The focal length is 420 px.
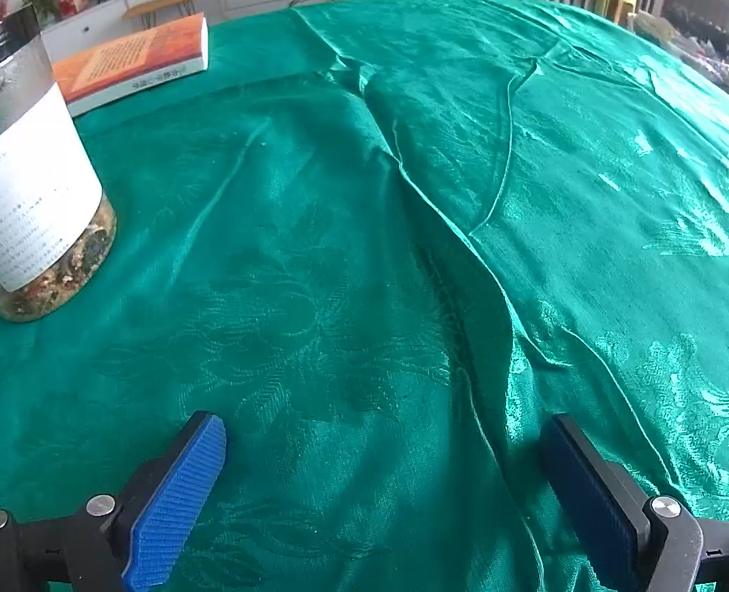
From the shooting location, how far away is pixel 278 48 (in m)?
0.31

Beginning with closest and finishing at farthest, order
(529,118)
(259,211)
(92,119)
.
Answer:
(259,211), (529,118), (92,119)

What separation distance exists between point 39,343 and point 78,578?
132 millimetres

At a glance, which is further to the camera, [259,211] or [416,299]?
[259,211]

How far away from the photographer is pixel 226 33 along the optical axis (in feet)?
1.20

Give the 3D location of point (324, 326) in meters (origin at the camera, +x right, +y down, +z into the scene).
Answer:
(-0.013, 0.010, 0.138)

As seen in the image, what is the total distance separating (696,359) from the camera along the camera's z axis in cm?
12.1

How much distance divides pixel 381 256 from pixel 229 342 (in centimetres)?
6.3

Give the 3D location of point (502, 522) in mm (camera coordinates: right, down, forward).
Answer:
(36, 60, 95)

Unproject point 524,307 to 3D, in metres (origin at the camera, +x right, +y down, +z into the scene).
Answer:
(0.055, 0.004, 0.139)

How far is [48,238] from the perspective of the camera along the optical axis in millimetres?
132

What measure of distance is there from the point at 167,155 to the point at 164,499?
0.20 m

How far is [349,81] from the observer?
25.2cm

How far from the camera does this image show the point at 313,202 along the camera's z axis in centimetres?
17.7

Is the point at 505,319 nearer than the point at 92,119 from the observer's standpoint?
Yes

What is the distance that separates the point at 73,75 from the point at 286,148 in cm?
28.5

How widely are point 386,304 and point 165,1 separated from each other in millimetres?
2632

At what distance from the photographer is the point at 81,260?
0.15 m

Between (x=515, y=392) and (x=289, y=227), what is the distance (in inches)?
4.20

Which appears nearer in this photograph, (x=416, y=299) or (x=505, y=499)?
(x=505, y=499)

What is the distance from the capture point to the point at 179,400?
12.3cm

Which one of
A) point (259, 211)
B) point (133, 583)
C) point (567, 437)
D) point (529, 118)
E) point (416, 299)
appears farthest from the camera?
point (529, 118)

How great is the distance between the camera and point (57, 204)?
5.17 inches
